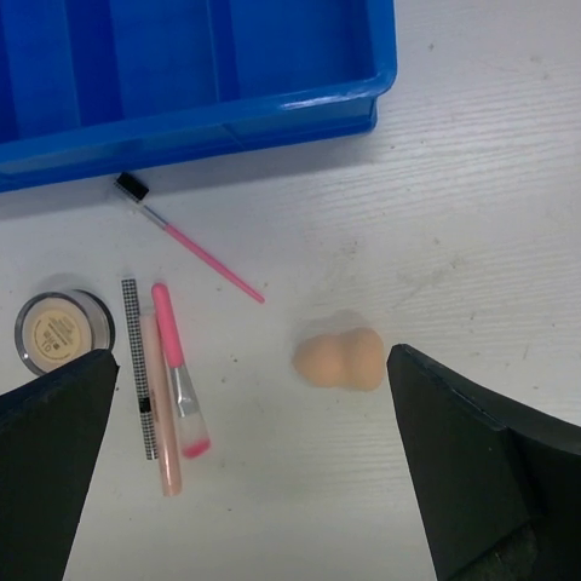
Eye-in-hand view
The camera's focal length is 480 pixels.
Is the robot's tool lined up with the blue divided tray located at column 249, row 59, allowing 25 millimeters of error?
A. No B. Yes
B
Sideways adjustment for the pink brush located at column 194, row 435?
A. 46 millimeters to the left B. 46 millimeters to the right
A
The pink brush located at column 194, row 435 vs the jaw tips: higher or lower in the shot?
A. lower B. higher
A
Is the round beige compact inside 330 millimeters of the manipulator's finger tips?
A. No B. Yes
B
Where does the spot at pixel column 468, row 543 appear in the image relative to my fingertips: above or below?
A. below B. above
A
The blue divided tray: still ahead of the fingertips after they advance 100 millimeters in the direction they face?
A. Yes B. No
A
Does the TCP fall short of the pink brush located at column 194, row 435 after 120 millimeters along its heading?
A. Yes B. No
B
